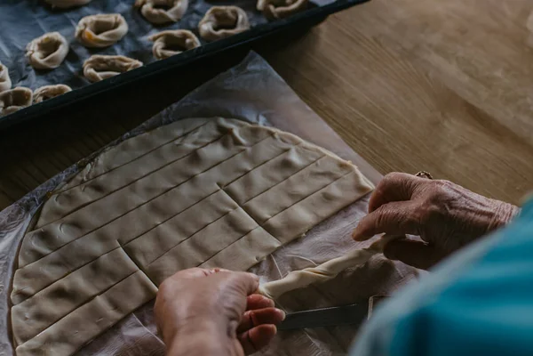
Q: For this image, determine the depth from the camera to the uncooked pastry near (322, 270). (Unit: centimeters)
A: It's roughly 70.8 centimeters from the lens.
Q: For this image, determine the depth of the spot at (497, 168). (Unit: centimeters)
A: It's roughly 81.2 centimeters from the lens.
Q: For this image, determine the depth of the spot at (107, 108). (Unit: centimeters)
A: It's roughly 82.9 centimeters from the lens.
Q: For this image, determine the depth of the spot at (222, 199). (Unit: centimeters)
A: It's roughly 75.6 centimeters from the lens.
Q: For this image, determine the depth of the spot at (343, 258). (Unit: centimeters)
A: It's roughly 71.3 centimeters from the lens.
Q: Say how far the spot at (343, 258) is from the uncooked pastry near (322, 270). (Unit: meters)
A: Around 0.022 meters, point to point.
